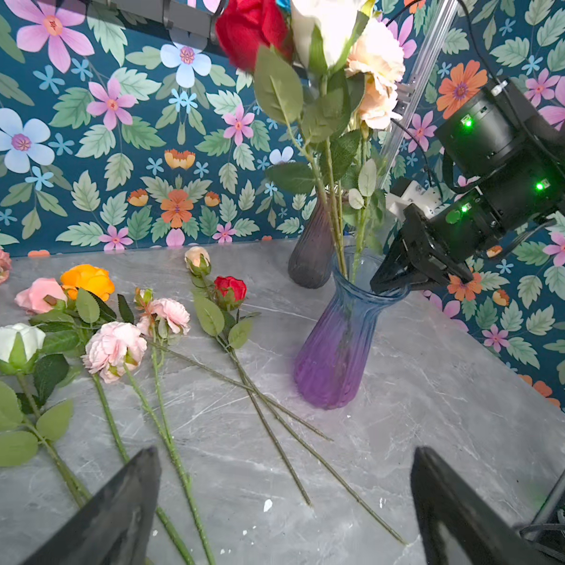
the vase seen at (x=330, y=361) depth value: 42.5 cm
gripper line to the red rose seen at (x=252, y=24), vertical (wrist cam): 15.0 cm up
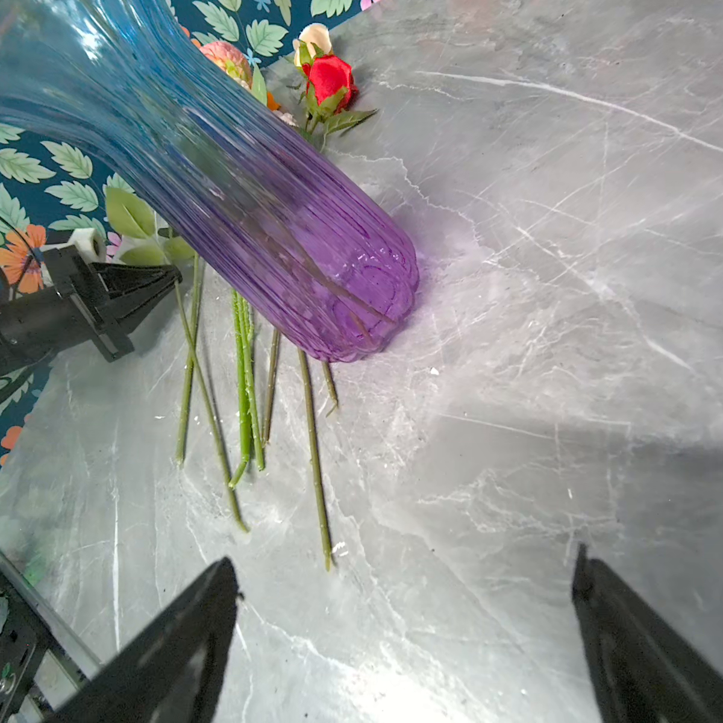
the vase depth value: 19.7 cm
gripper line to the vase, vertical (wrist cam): 5.6 cm up
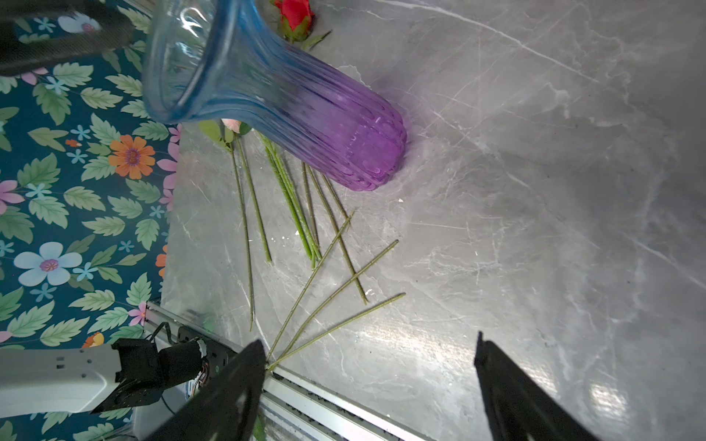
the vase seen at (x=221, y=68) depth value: 13.5 cm
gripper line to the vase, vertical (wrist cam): 9.3 cm up
